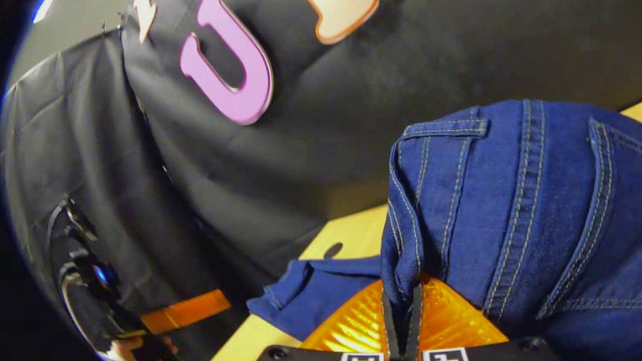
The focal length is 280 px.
From the camera's point of view, which is nearer: the spot at pixel (378, 98) or the spot at pixel (492, 269)?

spot at pixel (492, 269)

How far is the spot at pixel (248, 185) from me, looking through this camera, in centimetres? Just the number.

66.6

How much deeper does the spot at pixel (200, 279) sit in the image than the spot at pixel (333, 93), in centimetres? Just the number.

30.2

What's the range from the camera to the spot at pixel (390, 116), in centimetres? Just the number.

39.7

Depth to the spot at pixel (435, 69), please. Answer in centimetres. Just the number.

31.8

Distance of the spot at pixel (492, 269) relative to the spot at pixel (248, 185), in centimetres? Just the number.

63.0

